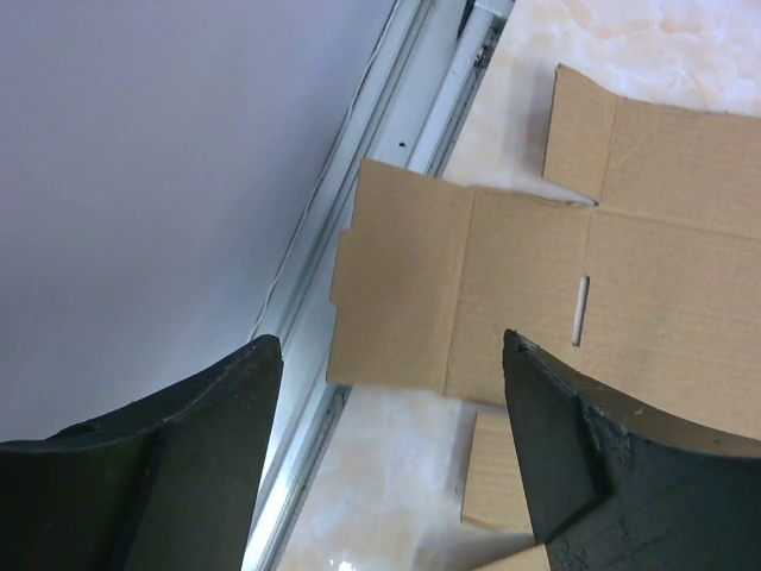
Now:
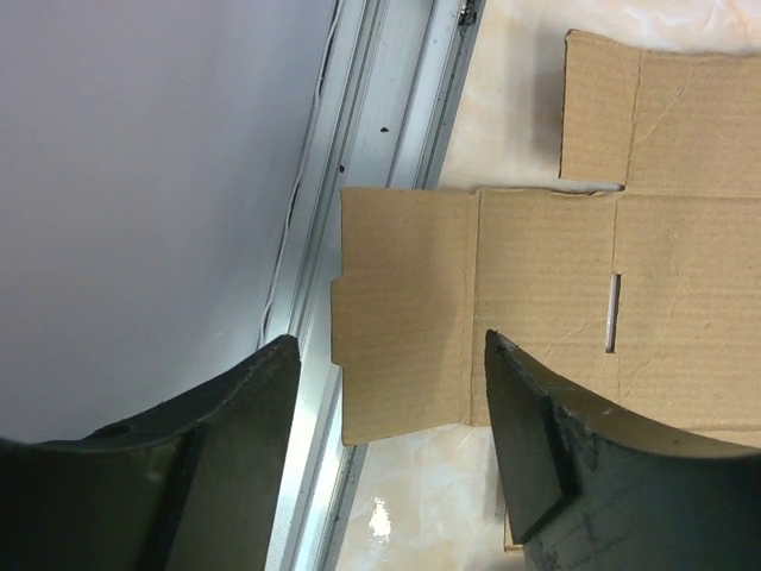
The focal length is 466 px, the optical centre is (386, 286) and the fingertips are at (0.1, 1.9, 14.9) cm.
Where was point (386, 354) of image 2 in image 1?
[376, 308]
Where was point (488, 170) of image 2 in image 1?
[485, 175]
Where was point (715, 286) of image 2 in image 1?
[672, 300]
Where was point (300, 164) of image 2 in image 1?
[325, 164]
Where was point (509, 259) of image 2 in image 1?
[494, 249]
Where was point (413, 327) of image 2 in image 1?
[403, 291]
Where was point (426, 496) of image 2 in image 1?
[393, 461]
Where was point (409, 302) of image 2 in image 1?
[403, 267]
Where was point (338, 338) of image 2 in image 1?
[338, 281]
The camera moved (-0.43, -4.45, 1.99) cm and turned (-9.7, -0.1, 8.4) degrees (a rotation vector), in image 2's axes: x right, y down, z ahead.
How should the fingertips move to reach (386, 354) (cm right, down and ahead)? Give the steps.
Same point in image 1: (376, 308)
Lens distortion: small
Corrected for the turn = (376, 308) rotated by (9.7, 0.1, -8.4) degrees = (374, 230)
Parallax in y = 230 - 354 = -124 px
Pixels from centre = 230 - 286 = -56 px
Depth = (focal length × move down - pixels from centre × move ahead) / parallax = (466 × (-4.45) - (-56) × 1.99) / (-124) = (-2073.7 - (-111.44)) / (-124) = -1962.26 / (-124) = 15.8 cm
Right of the camera = (x - centre x) × depth / focal length = (386 - 386) × 15.8 / 466 = 0.0 cm
Down from the camera = (y - centre y) × depth / focal length = (354 - 286) × 15.8 / 466 = 2.3 cm
From the fingertips = (right, down, depth) - fingertips = (0.0, 2.3, 15.8) - (0.1, 1.9, 14.9) = (-0.1, 0.4, 0.9) cm
Would the fingertips close on that exact spot? yes
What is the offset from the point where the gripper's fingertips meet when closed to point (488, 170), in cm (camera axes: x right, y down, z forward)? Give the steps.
Same point in image 1: (485, 175)
Lens distortion: small
Corrected for the turn = (485, 175) rotated by (9.7, 0.1, -8.4) degrees = (467, 73)
Parallax in y = 73 - 170 = -97 px
Pixels from centre = 73 - 286 = -213 px
Depth = (focal length × move down - pixels from centre × move ahead) / parallax = (466 × (-4.45) - (-213) × 1.99) / (-97) = (-2073.7 - (-423.87)) / (-97) = -1649.83 / (-97) = 17.0 cm
Right of the camera = (x - centre x) × depth / focal length = (488 - 386) × 17.0 / 466 = 3.7 cm
Down from the camera = (y - centre y) × depth / focal length = (170 - 286) × 17.0 / 466 = -4.2 cm
From the fingertips = (right, down, depth) - fingertips = (3.7, -4.2, 17.0) - (0.1, 1.9, 14.9) = (3.6, -6.1, 2.1) cm
Would the fingertips close on that exact spot? no
